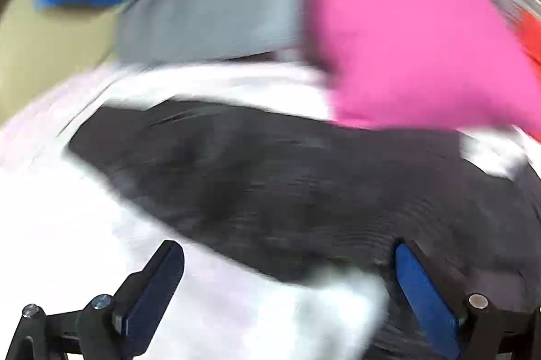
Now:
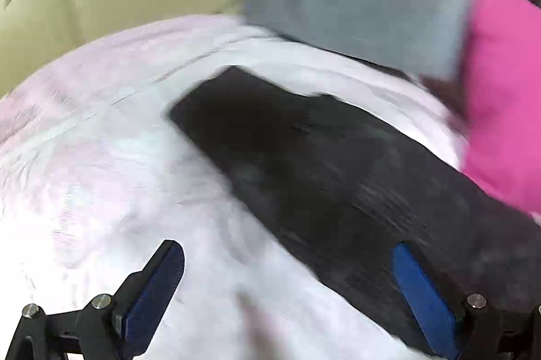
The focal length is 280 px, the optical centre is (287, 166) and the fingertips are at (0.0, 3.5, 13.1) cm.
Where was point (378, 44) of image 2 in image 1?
[224, 41]
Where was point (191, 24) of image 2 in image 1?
[78, 82]
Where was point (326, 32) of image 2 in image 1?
[180, 48]
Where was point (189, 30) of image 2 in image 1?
[77, 88]
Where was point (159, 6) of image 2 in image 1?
[51, 77]
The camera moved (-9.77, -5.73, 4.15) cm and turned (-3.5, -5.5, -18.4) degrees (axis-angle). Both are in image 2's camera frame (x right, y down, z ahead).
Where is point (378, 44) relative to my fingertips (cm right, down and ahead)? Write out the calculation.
Match in image 1: (224, 41)
Lens distortion: too large to triangulate
Estimated depth ~ 29.2 cm
Right of the camera ~ 10.6 cm
Down from the camera ~ -14.2 cm
From the fingertips = (right, down, depth) - fingertips = (10.6, -14.2, 29.2) - (0.0, 3.5, 13.1) = (10.6, -17.7, 16.1) cm
Would closing now pinch that exact spot? no
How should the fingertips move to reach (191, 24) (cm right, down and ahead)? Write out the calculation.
Match in image 1: (78, 82)
Lens distortion: too large to triangulate
Estimated depth ~ 26.3 cm
Right of the camera ~ -10.3 cm
Down from the camera ~ -15.4 cm
From the fingertips = (right, down, depth) - fingertips = (-10.3, -15.4, 26.3) - (0.0, 3.5, 13.1) = (-10.3, -18.9, 13.2) cm
Would closing now pinch that exact spot? no
